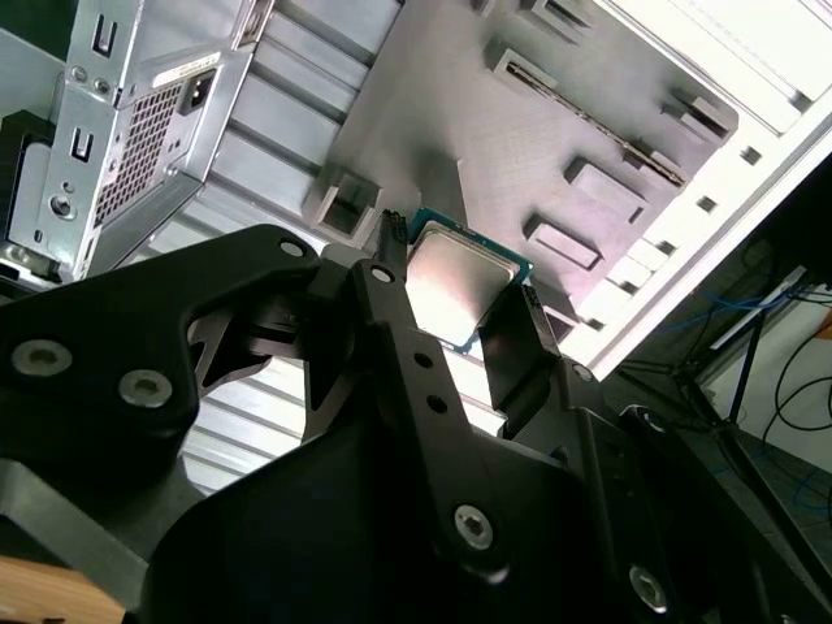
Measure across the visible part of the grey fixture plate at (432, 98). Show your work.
Physical size ≈ 21.6 cm
Edges: (381, 52), (671, 199)
Apparent size = sqrt((671 - 381)^2 + (199 - 52)^2) = 325 px
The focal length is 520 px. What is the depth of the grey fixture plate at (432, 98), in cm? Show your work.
Depth = focal length * physical size / apparent size = 520 * 21.6 / 325 = 34.6 cm
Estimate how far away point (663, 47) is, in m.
0.30
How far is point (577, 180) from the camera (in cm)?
33.3
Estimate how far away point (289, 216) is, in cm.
36.7
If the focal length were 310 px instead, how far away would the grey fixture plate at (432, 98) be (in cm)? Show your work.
Depth = focal length * physical size / apparent size = 310 * 21.6 / 325 = 20.6 cm
